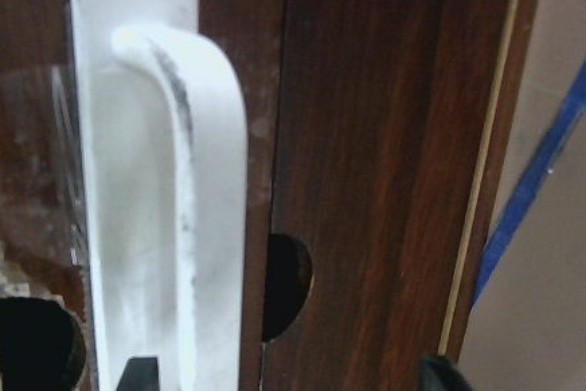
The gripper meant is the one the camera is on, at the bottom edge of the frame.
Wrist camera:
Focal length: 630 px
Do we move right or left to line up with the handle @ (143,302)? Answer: left
